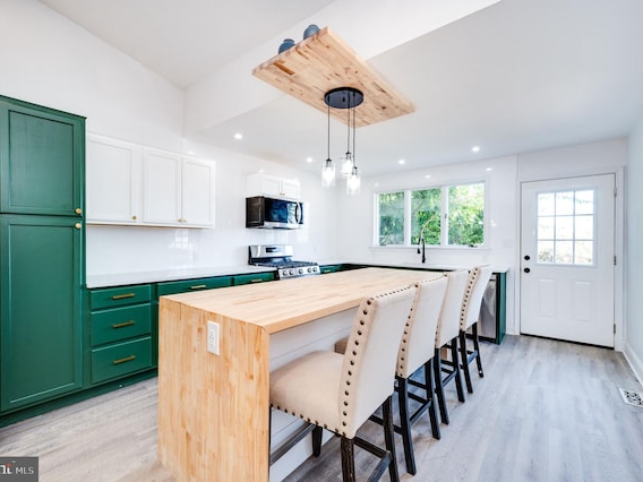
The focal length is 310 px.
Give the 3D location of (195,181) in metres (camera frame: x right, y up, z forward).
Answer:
(-1.37, 0.64, 3.39)

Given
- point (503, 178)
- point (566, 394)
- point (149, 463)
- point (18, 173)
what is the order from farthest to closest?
point (503, 178) > point (566, 394) > point (18, 173) > point (149, 463)

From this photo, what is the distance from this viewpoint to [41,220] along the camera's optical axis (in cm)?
216

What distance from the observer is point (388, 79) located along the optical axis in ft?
7.36

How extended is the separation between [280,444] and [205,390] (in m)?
0.53

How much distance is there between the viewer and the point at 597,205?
11.8 feet

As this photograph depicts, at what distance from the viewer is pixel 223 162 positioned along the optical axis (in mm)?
3983

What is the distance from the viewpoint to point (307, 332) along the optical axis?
1.74 m

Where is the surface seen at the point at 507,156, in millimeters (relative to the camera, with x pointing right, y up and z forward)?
(2484, 1125, 4154)

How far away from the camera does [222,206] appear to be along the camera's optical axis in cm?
398

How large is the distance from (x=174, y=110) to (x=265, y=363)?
336 cm

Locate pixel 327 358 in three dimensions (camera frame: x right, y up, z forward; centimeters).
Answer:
(3, -59, 158)

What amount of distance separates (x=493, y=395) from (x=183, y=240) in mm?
3393

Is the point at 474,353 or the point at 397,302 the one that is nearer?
the point at 397,302

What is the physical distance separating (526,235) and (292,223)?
310 cm

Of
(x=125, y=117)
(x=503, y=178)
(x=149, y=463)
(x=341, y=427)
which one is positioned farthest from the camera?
(x=503, y=178)

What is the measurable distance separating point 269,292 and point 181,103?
112 inches

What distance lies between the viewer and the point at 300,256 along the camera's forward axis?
5091mm

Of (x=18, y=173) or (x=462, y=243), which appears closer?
(x=18, y=173)

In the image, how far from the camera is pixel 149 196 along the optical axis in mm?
3000

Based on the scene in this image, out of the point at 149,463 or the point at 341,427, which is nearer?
the point at 341,427

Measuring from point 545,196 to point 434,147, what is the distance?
61.9 inches

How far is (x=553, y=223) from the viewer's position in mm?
3889
